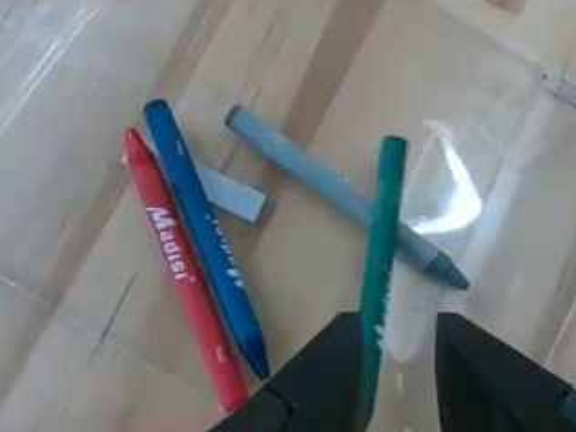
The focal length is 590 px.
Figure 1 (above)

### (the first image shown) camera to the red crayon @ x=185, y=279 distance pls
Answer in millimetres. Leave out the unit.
175

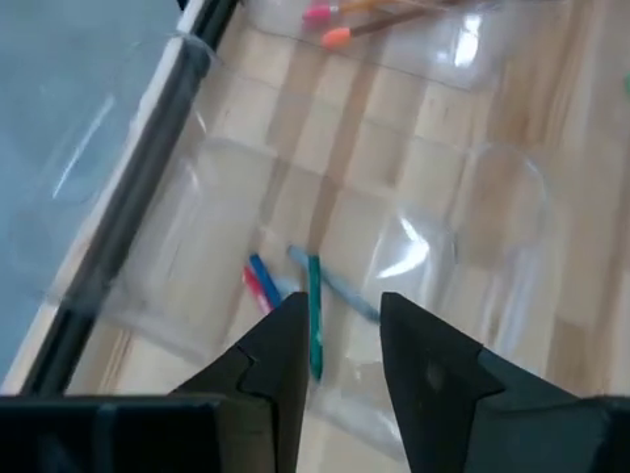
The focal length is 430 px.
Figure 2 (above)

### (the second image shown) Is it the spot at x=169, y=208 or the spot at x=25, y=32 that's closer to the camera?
spot at x=169, y=208

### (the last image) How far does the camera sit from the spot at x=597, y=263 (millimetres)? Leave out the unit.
317

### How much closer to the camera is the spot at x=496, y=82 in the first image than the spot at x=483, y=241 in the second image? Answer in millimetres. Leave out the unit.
130

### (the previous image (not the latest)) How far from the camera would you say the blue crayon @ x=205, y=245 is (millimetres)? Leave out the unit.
175

